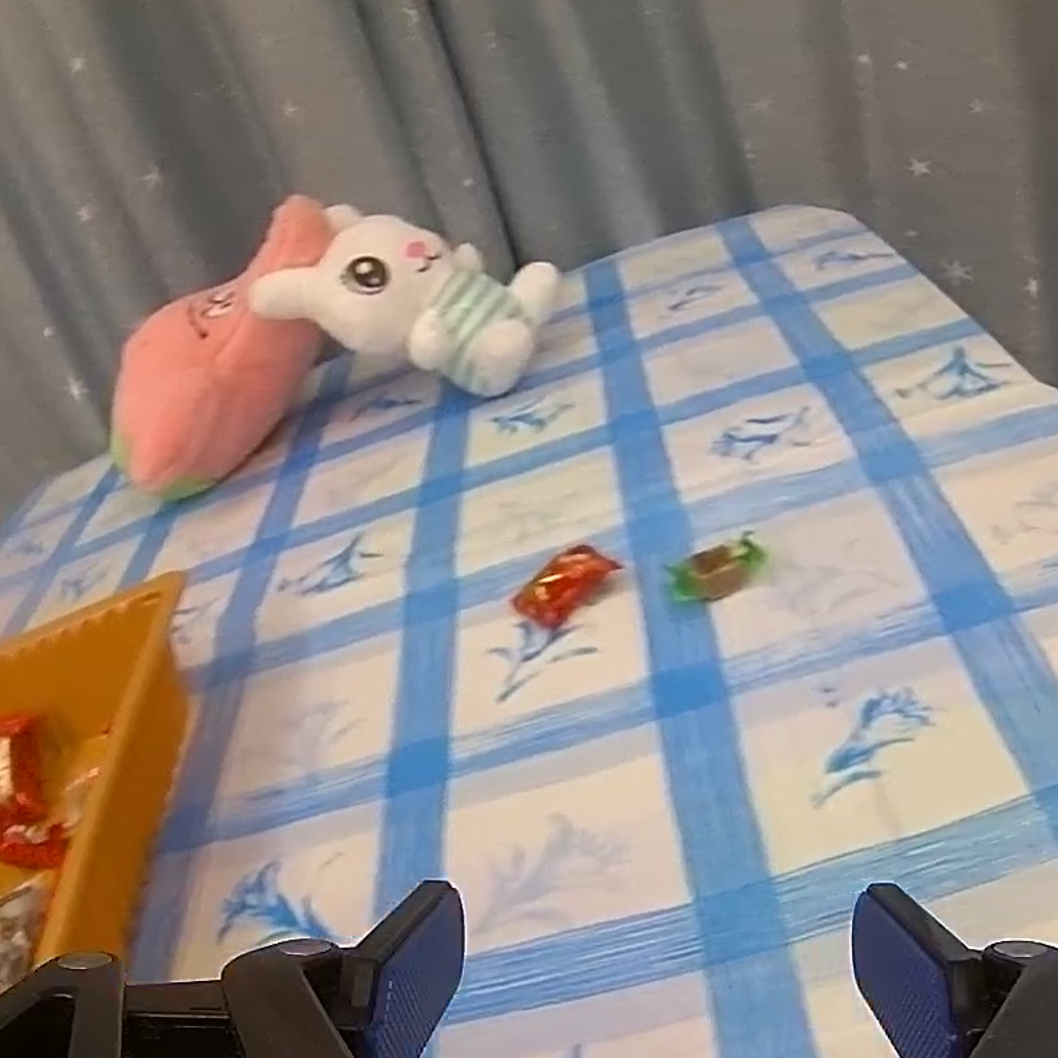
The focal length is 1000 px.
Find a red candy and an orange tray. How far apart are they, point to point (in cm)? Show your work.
Red candy: pixel (576, 569), depth ≈ 44.4 cm
Orange tray: pixel (96, 671), depth ≈ 46.6 cm
Difference in the image plane ≈ 26.4 cm
Depth difference = 46.6 - 44.4 = 2.2 cm
Straight-line distance = sqrt(difference in the image plane^2 + depth difference^2) = sqrt(26.4^2 + 2.2^2) = 26.5 cm
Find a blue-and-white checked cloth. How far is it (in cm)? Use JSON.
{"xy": [996, 683], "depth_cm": 34.8}
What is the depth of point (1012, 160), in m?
0.81
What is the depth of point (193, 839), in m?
0.41
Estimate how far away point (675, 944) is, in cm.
30.7
